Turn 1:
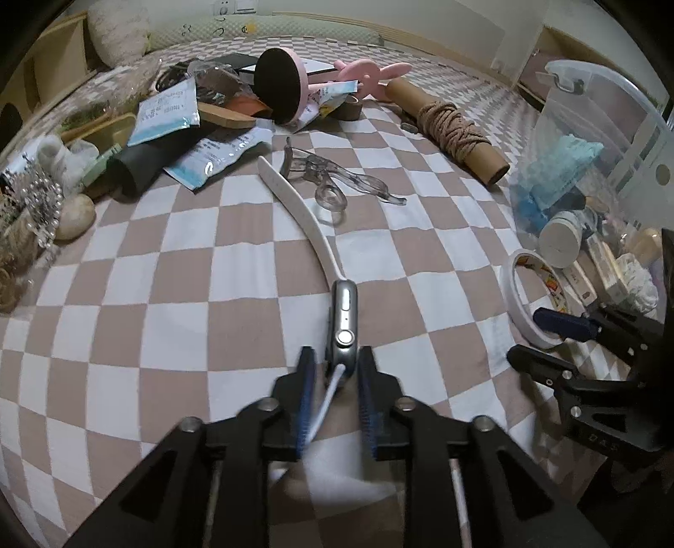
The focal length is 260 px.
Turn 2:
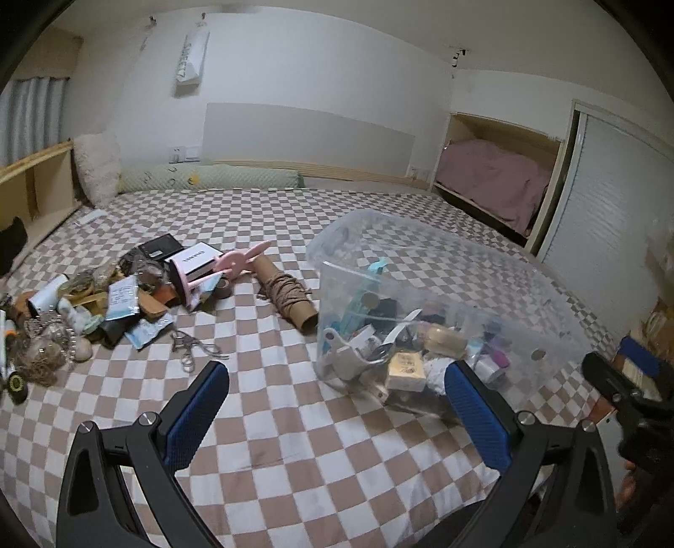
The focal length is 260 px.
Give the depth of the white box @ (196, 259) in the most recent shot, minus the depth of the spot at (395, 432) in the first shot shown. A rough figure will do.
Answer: 422 mm
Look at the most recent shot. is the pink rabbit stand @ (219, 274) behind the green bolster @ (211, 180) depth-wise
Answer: no
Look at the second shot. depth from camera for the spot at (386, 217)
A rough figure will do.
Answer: 439 mm
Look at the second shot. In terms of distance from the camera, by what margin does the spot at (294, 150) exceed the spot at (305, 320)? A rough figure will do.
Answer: 731 mm
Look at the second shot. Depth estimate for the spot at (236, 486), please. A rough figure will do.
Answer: 209 mm
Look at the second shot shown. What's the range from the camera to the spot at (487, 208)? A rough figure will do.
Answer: 1155 mm
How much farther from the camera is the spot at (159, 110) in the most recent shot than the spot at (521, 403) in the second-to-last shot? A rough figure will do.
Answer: 656 mm
